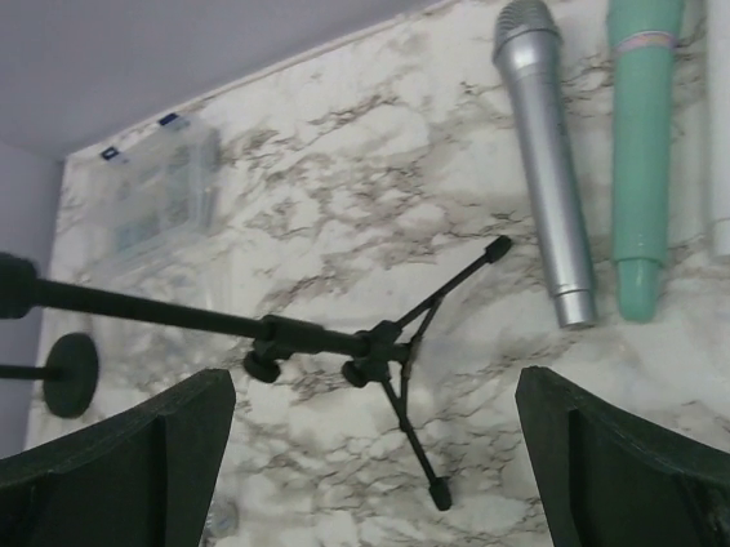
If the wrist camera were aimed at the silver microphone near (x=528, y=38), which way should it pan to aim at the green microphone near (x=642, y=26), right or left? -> right
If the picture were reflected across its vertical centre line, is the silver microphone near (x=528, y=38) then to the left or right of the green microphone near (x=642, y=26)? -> right
